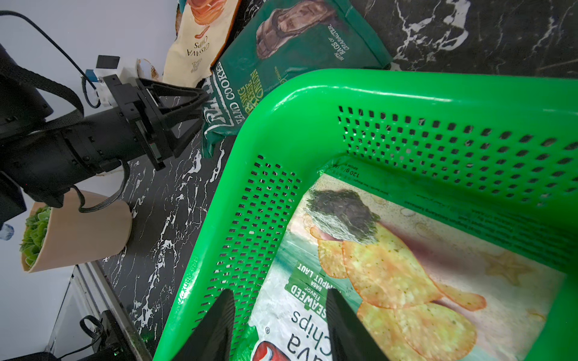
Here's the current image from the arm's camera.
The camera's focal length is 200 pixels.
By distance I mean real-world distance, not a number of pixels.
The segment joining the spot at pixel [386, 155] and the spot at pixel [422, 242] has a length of 66 mm.
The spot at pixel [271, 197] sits 201 mm from the camera.
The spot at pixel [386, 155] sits 163 mm from the camera.
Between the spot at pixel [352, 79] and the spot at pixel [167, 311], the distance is 392 mm.
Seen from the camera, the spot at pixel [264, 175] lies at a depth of 188 mm.
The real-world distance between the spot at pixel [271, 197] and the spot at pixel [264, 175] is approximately 25 mm.
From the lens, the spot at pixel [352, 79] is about 134 mm away.
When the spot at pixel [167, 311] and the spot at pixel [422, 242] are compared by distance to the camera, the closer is the spot at pixel [422, 242].
